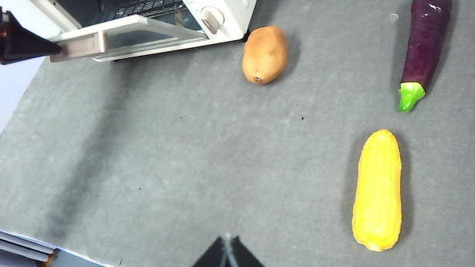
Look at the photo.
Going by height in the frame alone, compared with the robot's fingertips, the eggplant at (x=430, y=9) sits higher.
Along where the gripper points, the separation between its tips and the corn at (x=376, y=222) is 18.6cm.
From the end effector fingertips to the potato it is 40.7cm.
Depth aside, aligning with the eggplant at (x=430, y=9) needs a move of 23.0cm right and 10.4cm up.
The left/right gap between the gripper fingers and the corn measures 14.1cm right.
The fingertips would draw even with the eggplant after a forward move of 33.2cm.
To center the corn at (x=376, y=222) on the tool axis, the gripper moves 14.1cm right and 9.2cm down.
